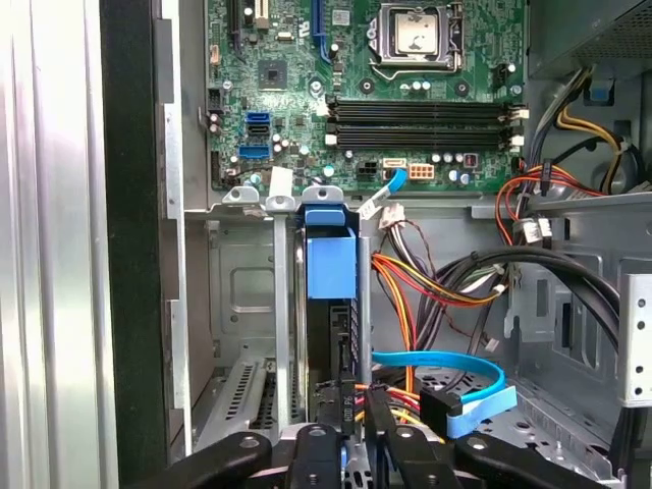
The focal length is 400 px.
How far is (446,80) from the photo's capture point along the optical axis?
0.318 m

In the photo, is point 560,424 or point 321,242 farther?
point 560,424

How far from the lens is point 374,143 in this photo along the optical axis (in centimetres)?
31.2

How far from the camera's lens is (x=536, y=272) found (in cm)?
28.6

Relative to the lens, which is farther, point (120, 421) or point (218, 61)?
point (218, 61)

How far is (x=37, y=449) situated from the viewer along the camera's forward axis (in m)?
0.331

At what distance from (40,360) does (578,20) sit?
1.577ft

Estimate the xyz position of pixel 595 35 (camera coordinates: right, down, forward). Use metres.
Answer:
(0.176, -0.140, 0.259)

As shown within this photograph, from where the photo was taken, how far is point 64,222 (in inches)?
12.73

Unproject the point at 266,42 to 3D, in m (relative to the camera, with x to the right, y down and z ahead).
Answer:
(-0.046, -0.160, 0.309)

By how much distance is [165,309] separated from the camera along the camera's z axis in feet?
0.523

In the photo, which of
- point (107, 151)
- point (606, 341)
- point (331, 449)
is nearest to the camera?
point (331, 449)

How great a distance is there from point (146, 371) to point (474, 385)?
25.4 cm

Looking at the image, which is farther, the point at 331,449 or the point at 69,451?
the point at 69,451

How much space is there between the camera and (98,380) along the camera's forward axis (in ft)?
1.092

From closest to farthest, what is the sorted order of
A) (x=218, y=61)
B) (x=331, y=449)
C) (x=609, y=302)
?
(x=331, y=449), (x=609, y=302), (x=218, y=61)

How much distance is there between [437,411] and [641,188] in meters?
0.304

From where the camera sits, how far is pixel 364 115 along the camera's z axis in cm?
30.9

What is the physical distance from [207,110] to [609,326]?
298 millimetres

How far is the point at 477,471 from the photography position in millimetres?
106

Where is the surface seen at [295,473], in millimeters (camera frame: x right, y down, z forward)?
(-7, 52, 92)

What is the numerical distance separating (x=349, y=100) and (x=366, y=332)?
0.200m

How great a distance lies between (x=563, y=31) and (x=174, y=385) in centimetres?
34.1
